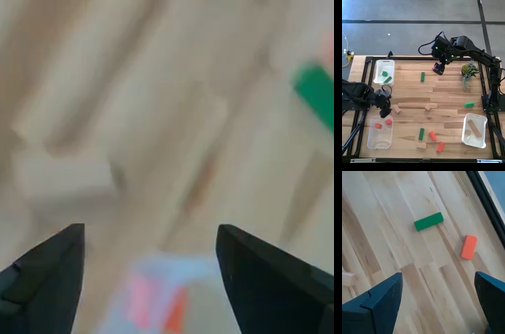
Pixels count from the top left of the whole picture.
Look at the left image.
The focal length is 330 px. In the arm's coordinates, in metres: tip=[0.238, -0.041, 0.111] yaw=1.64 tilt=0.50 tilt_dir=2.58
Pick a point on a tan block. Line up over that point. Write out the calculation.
Tan block: at (65, 181)
Where the gripper would land: (86, 219)
Gap right in the image ≈ -0.014 m
Gap up in the image ≈ 0.027 m
Image right, in the arm's axes = (cos(yaw), sin(yaw)) = (cos(1.64), sin(1.64)) = (-0.069, 0.998)
Image up, in the arm's axes = (-sin(yaw), cos(yaw)) = (-0.998, -0.069)
Move = gap right · image right + gap up · image up = -0.014 · (-0.069, 0.998) + 0.027 · (-0.998, -0.069) = (-0.026, -0.016) m
Goal = tip + move = (0.238, -0.041) + (-0.026, -0.016) = (0.212, -0.057) m
Length of the move = √((-0.026)² + (-0.016)²) = 0.031 m
Lined up to begin with (within 0.02 m)? 0.031 ≥ 0.02, so no
